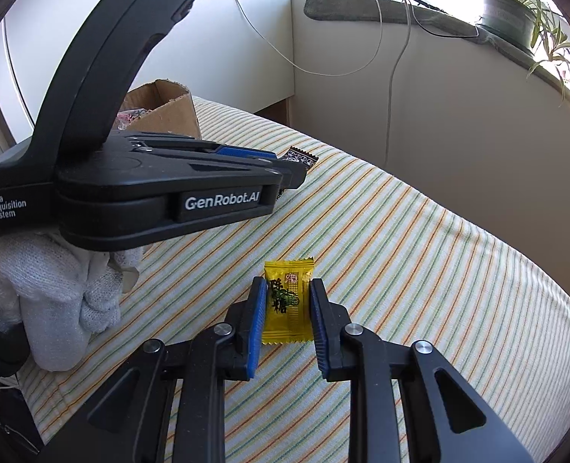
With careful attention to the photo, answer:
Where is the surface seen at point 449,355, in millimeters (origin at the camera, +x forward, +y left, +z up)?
(103, -102, -78)

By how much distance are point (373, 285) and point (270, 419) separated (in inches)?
4.00

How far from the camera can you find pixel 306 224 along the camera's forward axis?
168mm

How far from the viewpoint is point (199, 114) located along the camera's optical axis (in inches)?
11.48

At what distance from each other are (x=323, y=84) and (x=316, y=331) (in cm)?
60.9

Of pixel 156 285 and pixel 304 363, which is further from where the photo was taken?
pixel 156 285

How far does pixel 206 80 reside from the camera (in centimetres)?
39.5

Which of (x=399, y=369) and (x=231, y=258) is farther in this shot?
(x=231, y=258)

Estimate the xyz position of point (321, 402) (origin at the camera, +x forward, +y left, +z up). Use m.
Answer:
(0.100, -0.019, -0.092)

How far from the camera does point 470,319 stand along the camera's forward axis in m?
0.11

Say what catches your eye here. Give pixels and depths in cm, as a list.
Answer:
- yellow candy packet (289, 309): 11.6 cm

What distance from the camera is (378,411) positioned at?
42 millimetres

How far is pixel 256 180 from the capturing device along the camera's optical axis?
0.08 m

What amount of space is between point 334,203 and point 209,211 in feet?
0.42

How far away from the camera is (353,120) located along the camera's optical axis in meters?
0.53

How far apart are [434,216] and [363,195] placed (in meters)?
0.06

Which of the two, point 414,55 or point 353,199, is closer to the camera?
point 353,199

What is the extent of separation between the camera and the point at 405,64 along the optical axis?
13.46 inches
